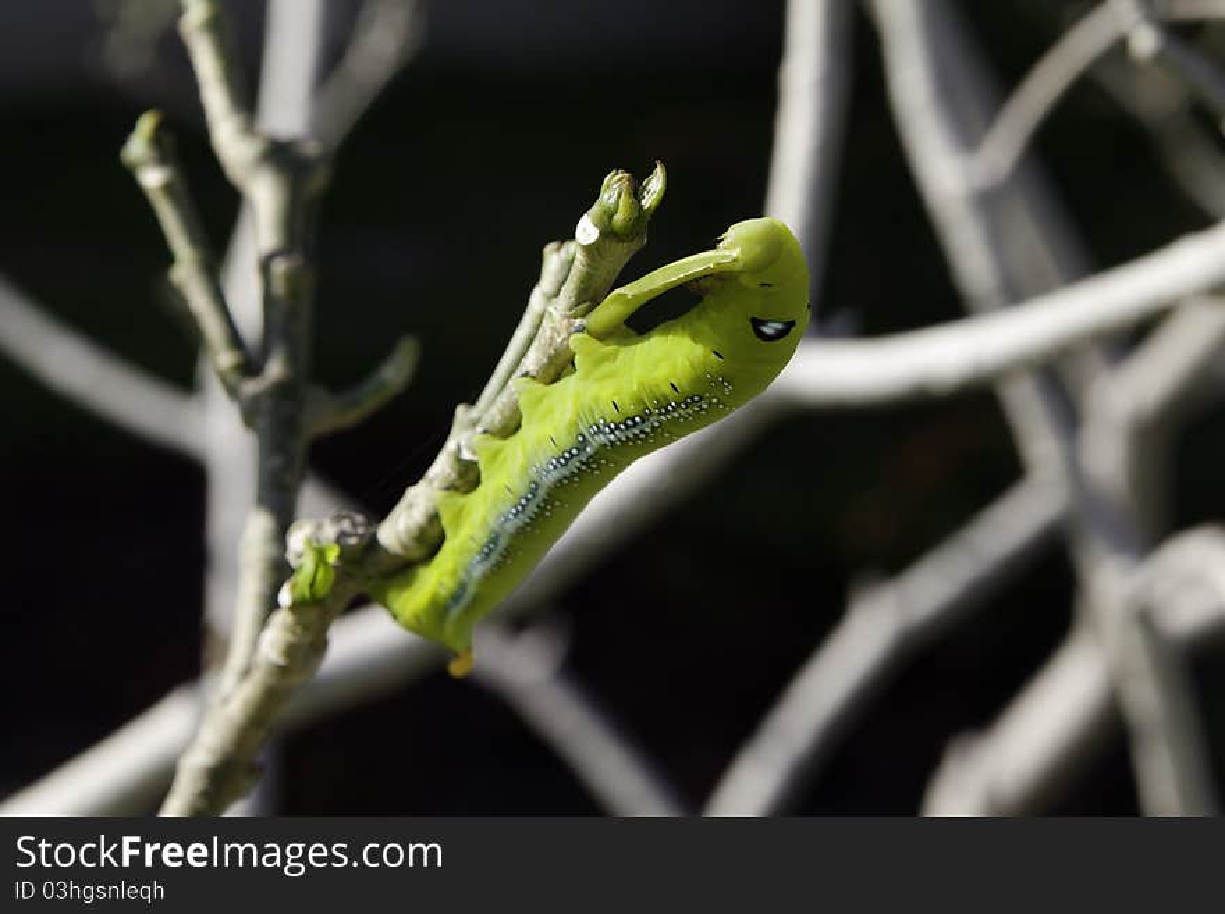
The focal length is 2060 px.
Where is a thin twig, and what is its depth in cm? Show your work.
Position in the image: (369, 557)
Edges: (174, 813), (659, 173)
Size in the image = √((659 − 174)² + (813 − 173)²) = 803 px
True size ≈ 8.8 cm
Depth = focal length × true size / size in the image = 2060 × 8.8 / 803 = 22.6 cm
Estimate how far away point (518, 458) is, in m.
0.239
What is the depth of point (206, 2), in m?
0.259
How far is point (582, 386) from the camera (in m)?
0.235
